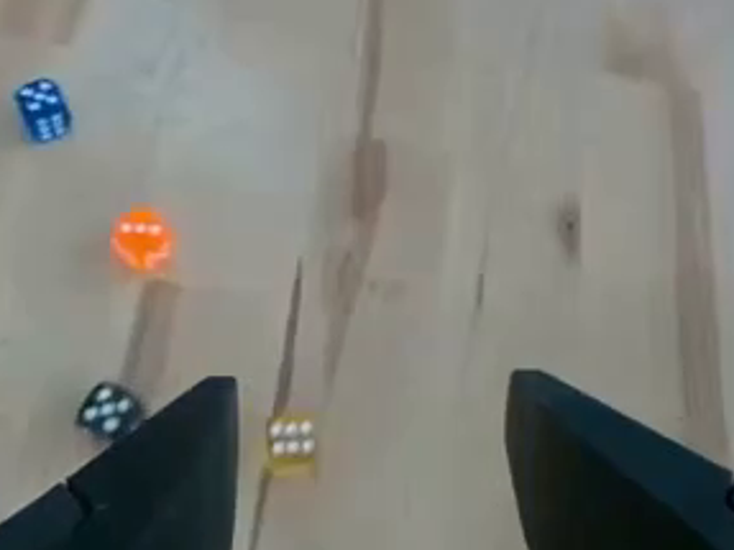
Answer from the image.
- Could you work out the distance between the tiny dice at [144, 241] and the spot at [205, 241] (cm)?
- about 2.2 cm
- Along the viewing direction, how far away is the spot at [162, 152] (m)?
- about 0.264 m
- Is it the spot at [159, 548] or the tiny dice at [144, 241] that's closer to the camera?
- the spot at [159, 548]
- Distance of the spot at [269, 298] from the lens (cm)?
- about 24.7 cm
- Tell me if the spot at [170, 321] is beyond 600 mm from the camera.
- no
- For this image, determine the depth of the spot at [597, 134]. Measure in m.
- about 0.294 m
